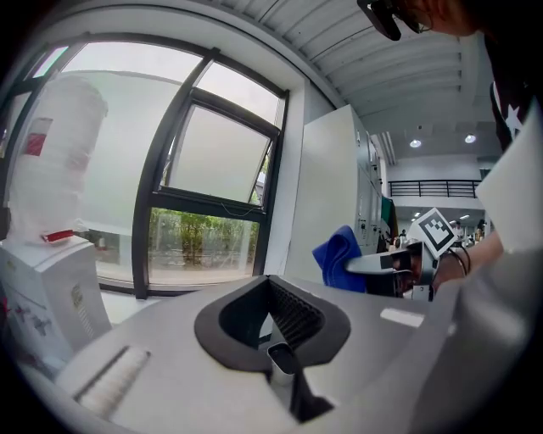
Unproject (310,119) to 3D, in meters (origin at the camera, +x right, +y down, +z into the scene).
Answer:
(0.384, -0.926, 1.024)

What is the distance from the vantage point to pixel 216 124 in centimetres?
91.7

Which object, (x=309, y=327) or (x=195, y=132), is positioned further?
(x=195, y=132)

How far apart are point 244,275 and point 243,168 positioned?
43.52 inches

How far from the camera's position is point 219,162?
3.437 feet

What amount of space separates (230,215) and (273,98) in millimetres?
1497

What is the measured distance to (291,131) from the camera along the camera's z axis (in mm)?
1073

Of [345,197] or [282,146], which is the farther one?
[282,146]

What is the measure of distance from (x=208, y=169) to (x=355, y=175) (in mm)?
1089

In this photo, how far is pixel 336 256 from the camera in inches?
7.62

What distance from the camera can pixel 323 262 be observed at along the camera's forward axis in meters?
0.209

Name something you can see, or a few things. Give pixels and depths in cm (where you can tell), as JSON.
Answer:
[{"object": "dark-framed window glass", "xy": [215, 165]}, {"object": "blue cloth", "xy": [339, 253], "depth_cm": 19.0}]

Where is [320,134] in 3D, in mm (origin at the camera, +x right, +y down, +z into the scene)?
(368, -596, 808)

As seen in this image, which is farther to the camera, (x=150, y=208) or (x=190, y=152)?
(x=190, y=152)

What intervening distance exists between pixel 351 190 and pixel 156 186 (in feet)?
3.648

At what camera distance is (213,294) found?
70mm

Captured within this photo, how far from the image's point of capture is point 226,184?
1136 mm

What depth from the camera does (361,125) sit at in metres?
0.693
